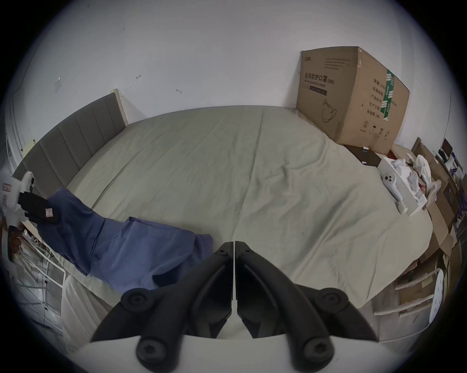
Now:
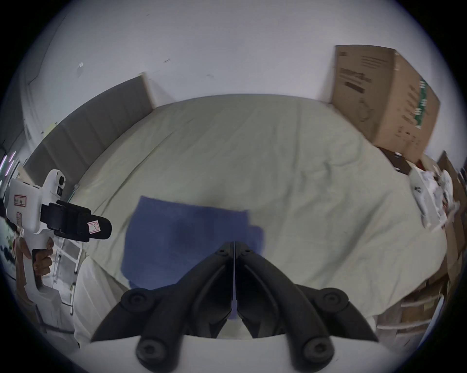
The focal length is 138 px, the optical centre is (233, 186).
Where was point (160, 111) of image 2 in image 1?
[131, 128]
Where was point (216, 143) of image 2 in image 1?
[177, 159]
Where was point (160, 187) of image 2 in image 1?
[127, 204]
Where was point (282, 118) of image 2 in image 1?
[243, 129]
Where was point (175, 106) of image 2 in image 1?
[145, 123]
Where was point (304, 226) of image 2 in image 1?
[256, 231]
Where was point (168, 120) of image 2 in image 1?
[137, 137]
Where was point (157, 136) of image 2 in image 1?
[127, 154]
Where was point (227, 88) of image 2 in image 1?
[195, 102]
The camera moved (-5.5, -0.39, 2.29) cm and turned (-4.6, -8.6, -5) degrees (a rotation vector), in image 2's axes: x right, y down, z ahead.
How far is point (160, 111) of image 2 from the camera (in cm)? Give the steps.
Match in image 1: (131, 128)
Lens distortion: too large to triangulate
Depth by eye: about 84.8 cm
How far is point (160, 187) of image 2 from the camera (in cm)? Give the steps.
Match in image 1: (127, 204)
Lens distortion: too large to triangulate
Depth by eye: about 32.4 cm
